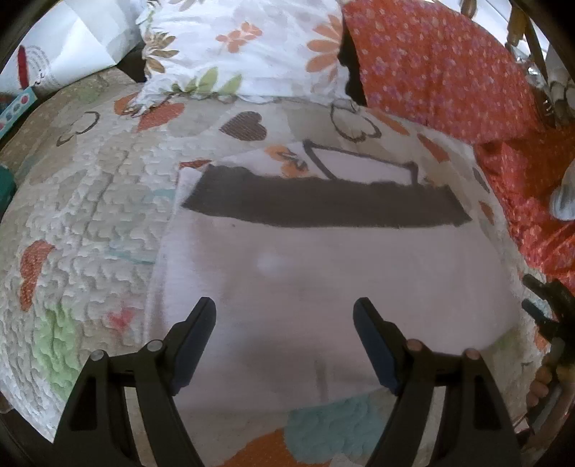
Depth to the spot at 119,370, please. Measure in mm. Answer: 54
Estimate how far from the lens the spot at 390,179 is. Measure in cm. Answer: 27.8
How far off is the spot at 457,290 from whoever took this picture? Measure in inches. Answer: 7.8
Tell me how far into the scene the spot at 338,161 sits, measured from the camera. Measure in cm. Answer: 27.8
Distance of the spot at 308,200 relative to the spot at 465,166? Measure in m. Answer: 0.471
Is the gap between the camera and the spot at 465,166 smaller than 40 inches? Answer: yes
